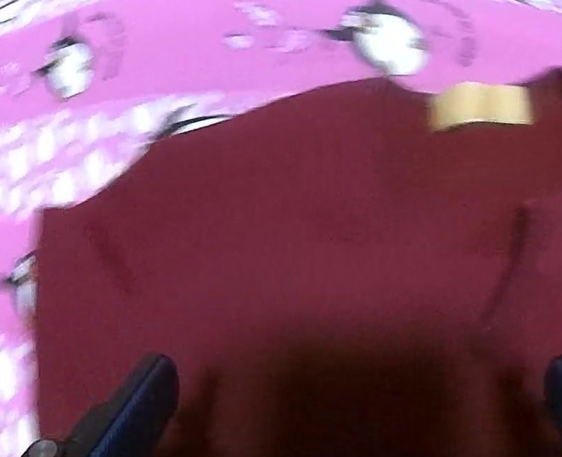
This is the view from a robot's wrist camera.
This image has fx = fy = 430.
> How far off is the surface at (560, 144) from whoever took this picture? Roughly is fine. Reply in plain English.
The depth at the surface at (560, 144) is 161 mm.
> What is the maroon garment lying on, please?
On the pink patterned fabric
> the surface at (198, 401) further from lens than the maroon garment @ (341, 237)
no
> the depth at the surface at (27, 170)? Roughly is fine. Reply in plain English.
The distance between the lens and the surface at (27, 170) is 237 mm.
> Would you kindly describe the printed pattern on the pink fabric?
It has a print of black and white penguins.
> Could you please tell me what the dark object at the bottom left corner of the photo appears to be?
It appears to be one of the gripper's dark fingers.
